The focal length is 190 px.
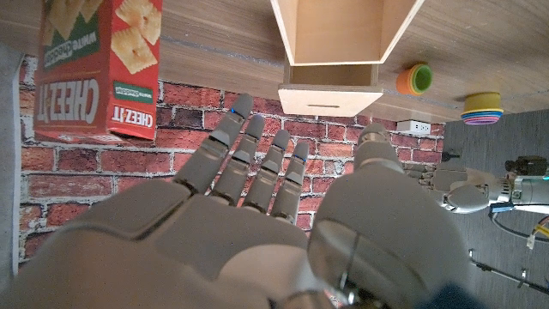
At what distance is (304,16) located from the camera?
0.244 metres

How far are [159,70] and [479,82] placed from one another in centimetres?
81.3

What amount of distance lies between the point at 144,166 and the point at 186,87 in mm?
264

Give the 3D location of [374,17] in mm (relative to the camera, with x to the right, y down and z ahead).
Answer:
(114, -156, 225)

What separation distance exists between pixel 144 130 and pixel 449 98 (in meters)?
0.773

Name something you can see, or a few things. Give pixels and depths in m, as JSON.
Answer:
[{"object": "drawer", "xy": [343, 30], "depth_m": 0.234}]

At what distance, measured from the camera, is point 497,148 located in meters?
1.266

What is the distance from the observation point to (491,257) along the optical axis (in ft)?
5.078

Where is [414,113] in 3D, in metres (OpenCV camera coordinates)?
(0.556, -0.177, 0.774)

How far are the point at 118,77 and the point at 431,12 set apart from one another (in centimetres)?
38.9

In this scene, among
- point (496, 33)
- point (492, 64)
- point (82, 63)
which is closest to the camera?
point (82, 63)

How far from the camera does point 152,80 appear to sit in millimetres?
210

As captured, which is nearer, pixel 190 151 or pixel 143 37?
pixel 143 37

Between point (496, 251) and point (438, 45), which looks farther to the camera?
point (496, 251)

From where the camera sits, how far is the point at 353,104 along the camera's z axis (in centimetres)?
32.1

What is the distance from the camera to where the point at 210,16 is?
299 millimetres

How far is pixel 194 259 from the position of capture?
5.4cm

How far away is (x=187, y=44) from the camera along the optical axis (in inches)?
14.94
